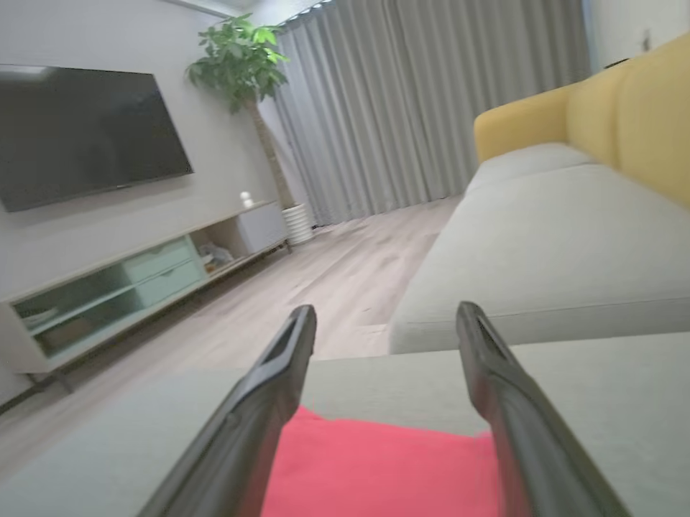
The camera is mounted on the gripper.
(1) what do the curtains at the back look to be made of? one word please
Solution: fabric
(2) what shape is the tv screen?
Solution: a wide rectangle
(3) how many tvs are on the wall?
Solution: there's one tv on the wall.
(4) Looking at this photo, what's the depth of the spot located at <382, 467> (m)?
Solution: Approximately 0.20 metres.
